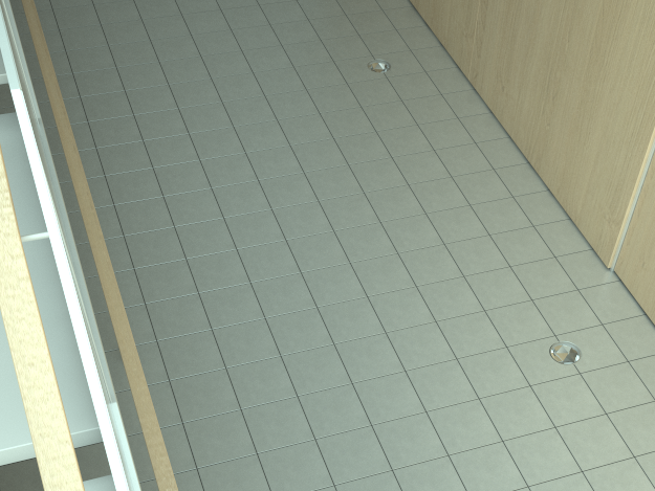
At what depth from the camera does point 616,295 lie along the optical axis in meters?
5.63

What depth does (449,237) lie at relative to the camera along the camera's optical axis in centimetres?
604

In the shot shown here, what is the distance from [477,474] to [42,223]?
2.43m

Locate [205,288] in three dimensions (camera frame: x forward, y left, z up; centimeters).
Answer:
(563, 74, -27)

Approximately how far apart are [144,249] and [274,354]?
1.22 m

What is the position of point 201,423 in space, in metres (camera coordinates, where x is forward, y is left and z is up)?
(4.80, 0.69, -0.94)

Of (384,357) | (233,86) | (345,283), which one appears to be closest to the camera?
(384,357)

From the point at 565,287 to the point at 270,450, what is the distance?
7.31 feet

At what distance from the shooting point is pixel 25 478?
4.50 m

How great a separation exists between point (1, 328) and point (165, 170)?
351 centimetres

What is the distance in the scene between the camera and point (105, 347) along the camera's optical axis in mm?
5231

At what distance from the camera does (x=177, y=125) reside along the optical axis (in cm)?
694

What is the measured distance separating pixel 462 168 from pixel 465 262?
995 mm

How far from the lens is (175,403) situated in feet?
16.1

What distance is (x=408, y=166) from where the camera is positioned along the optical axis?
662 cm

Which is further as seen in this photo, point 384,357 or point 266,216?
point 266,216

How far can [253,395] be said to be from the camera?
4960 mm

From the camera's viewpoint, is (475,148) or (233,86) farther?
(233,86)

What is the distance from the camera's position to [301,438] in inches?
186

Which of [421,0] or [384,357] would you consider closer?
[384,357]

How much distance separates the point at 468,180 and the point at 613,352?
1.78m

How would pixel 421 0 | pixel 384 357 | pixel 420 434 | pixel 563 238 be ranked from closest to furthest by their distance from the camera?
1. pixel 420 434
2. pixel 384 357
3. pixel 563 238
4. pixel 421 0

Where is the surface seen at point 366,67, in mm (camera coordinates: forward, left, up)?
(7600, -316, 1315)
